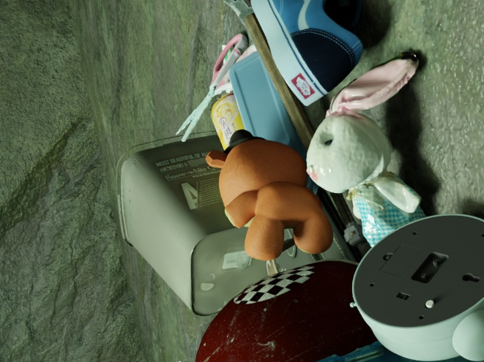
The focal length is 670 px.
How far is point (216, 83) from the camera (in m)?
0.901
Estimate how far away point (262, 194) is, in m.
0.680
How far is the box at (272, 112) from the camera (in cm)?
83.4
